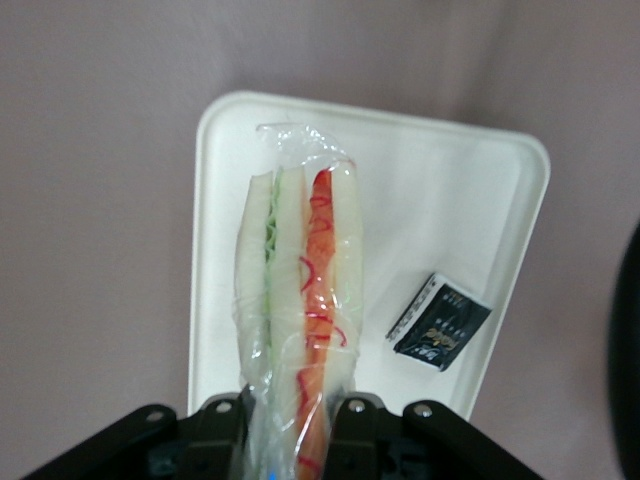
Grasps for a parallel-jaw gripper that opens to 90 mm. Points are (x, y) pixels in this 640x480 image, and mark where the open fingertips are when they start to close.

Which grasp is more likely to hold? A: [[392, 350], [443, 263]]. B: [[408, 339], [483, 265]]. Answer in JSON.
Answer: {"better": "A", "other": "finger_hits_object"}

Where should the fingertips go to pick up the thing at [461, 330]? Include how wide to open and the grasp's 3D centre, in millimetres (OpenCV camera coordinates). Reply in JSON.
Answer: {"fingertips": [[385, 347], [457, 271]], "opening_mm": 90, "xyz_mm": [82, 60, 328]}

